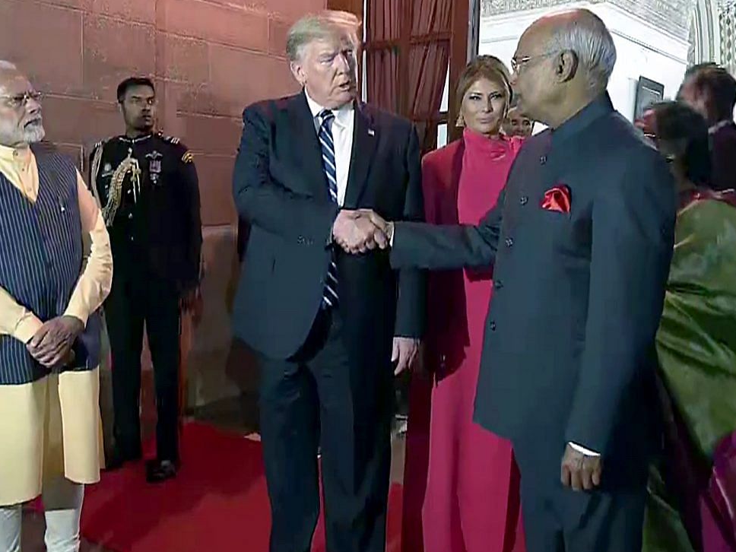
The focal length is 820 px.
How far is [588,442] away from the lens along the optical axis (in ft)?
4.55

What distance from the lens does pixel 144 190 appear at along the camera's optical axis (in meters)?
3.24

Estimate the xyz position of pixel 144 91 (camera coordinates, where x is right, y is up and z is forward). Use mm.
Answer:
(-892, 734, 3240)

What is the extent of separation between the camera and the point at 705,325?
7.05 ft

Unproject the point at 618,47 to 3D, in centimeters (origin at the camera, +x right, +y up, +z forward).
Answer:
(81, 74, 269)

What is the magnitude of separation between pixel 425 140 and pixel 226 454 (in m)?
1.69

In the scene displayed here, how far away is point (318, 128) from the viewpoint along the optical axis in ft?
6.39

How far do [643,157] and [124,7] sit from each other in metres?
2.76

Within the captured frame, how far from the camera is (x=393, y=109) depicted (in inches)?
155

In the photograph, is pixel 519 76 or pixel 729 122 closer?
pixel 519 76

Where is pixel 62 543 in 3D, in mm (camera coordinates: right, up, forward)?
(-768, -672, 2039)

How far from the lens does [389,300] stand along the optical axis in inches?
79.4

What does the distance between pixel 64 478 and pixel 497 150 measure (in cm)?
138

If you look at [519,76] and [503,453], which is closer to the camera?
[519,76]

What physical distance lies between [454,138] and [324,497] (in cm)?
158

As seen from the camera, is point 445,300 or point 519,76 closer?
point 519,76

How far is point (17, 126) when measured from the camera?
1.90 meters

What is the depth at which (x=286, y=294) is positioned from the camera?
1.90 metres

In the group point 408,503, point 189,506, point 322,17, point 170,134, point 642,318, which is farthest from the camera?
point 170,134

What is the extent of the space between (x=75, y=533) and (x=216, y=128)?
263 cm

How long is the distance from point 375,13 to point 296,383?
2.55m

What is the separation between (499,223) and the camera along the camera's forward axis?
192cm

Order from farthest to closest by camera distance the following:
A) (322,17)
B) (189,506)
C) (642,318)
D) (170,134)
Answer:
1. (170,134)
2. (189,506)
3. (322,17)
4. (642,318)
